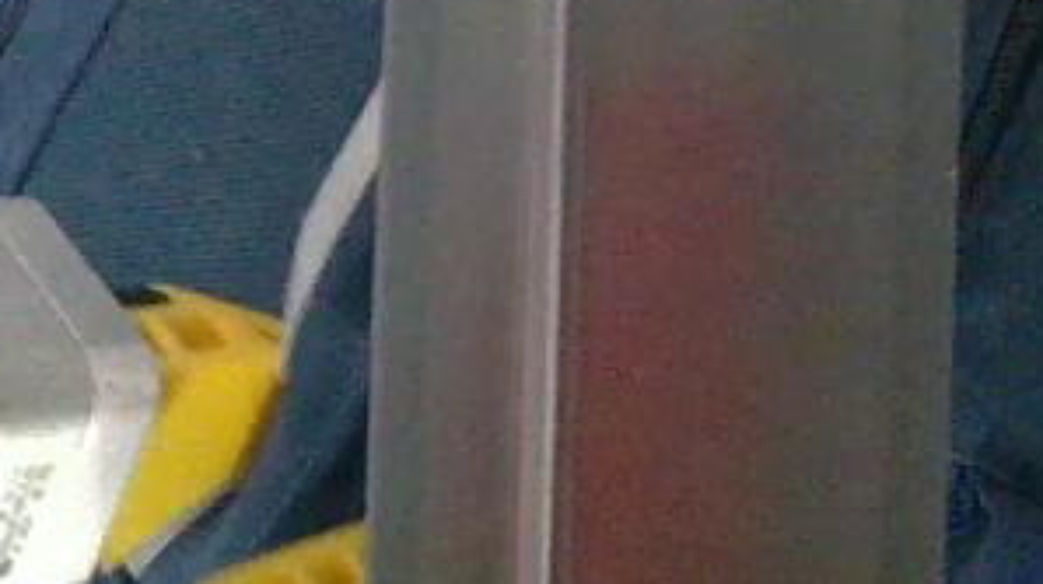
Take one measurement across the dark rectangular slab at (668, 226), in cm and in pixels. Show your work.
Actual size ≈ 2.6 cm
Edges: (380, 215), (950, 238)
Apparent size = √((950 - 380)² + (238 - 215)²) = 570 px
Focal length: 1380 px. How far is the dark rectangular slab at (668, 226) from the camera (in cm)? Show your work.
Distance = focal length × actual size / apparent size = 1380 × 2.6 / 570 = 6.3 cm
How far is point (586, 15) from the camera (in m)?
0.060
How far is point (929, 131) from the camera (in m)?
0.063
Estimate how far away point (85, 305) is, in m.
0.177
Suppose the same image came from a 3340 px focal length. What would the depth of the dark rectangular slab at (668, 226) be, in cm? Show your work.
Distance = focal length × actual size / apparent size = 3340 × 2.6 / 570 = 15.2 cm
